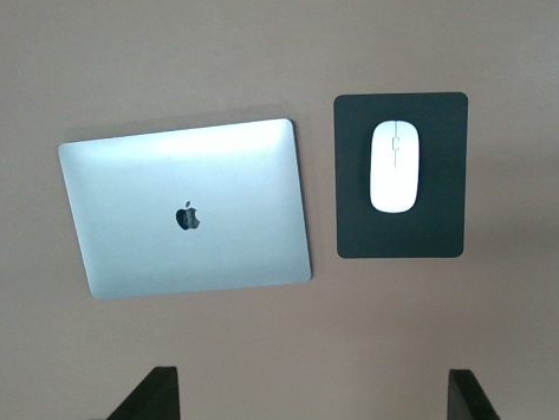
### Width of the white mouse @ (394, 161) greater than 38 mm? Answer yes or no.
Yes.

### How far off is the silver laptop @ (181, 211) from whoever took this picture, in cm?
It's 59.1 cm away.

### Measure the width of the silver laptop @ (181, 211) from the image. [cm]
Approximately 20.9 cm.

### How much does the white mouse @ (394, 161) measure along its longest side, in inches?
Maybe 4.4 in.

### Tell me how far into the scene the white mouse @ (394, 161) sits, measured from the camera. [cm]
55.2 cm.

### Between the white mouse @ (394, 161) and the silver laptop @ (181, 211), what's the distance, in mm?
Estimated: 279 mm.

